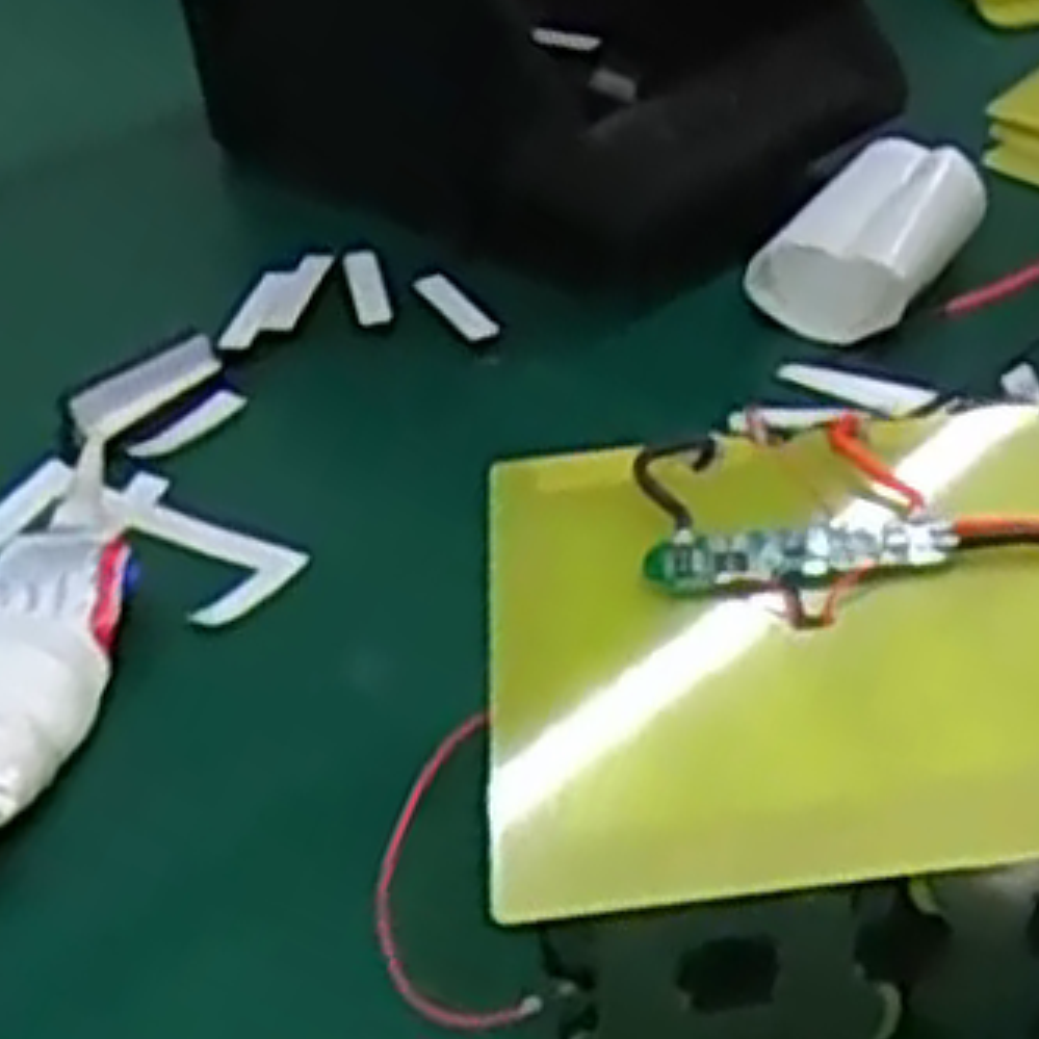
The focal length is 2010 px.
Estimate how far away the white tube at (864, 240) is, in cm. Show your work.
Opposite edges: (963, 152), (785, 331)
Real span: about 8.5 cm
Apparent span = sqrt((963 - 785)^2 + (331 - 152)^2) = 252 px
Depth = focal length * real span / apparent span = 2010 * 8.5 / 252 = 67.8 cm
